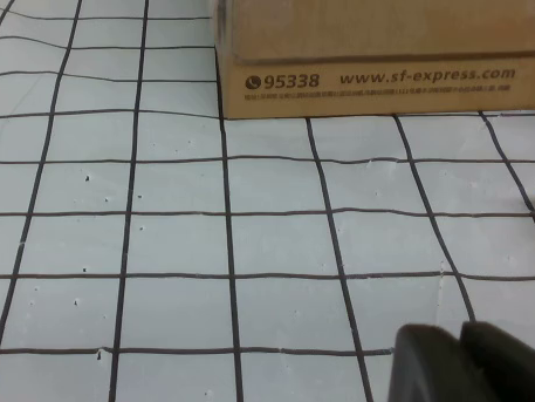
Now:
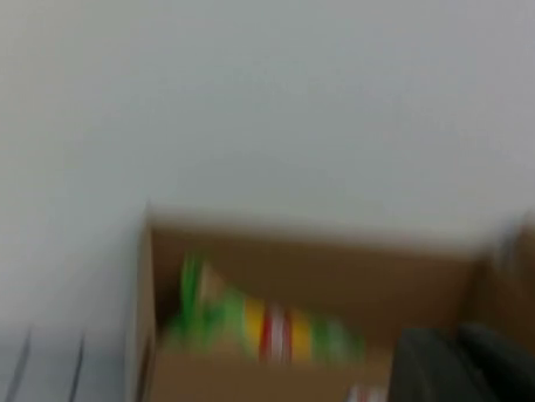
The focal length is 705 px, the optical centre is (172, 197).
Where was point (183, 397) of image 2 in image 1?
out of view
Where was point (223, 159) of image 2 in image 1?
out of view
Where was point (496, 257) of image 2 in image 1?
out of view
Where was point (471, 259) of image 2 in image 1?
out of view
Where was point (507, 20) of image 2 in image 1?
out of view
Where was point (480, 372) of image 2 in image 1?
on the gripper
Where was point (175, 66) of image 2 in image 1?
out of view
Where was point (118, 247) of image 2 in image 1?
out of view
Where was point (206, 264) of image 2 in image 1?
out of view
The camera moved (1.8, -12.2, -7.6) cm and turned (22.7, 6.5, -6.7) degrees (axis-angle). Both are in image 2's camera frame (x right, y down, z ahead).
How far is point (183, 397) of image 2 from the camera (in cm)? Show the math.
Same point in image 1: out of view, so can't triangulate
Depth ≈ 42.0 cm
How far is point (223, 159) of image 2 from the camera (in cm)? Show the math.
Same point in image 1: out of view, so can't triangulate
Depth ≈ 60.4 cm
